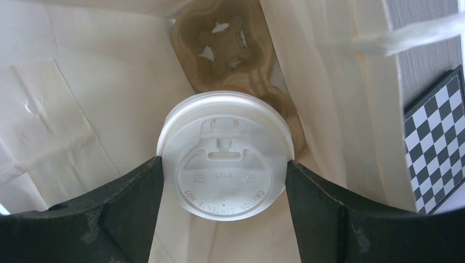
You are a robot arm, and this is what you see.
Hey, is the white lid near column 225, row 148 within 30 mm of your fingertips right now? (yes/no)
yes

